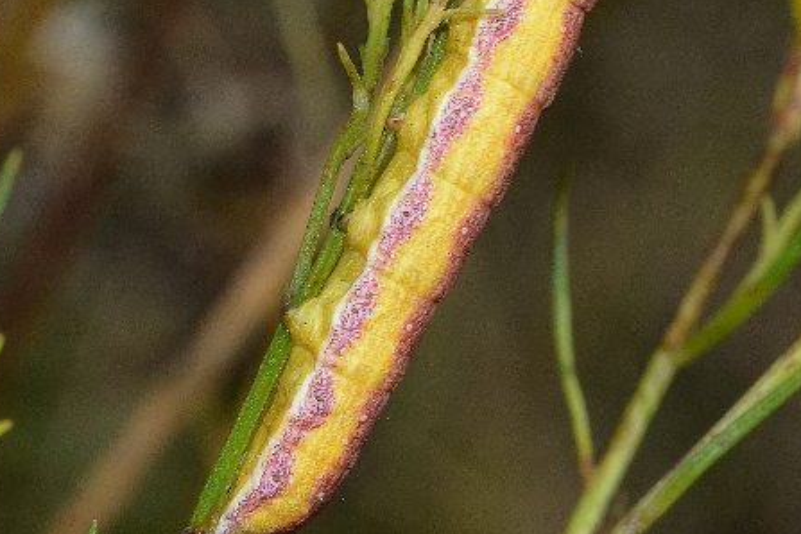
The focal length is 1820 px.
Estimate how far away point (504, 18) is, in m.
0.06
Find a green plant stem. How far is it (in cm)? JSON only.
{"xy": [744, 414], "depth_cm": 6.1}
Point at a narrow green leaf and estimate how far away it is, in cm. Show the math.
Pixel: (567, 334)
Opposite edges: (559, 180), (585, 481)
Apparent size = √((585 − 559)² + (481 − 180)²) = 302 px
Actual size ≈ 1.2 cm
Distance = focal length × actual size / apparent size = 1820 × 1.2 / 302 = 7.2 cm
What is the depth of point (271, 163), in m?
0.10
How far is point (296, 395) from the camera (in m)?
0.06
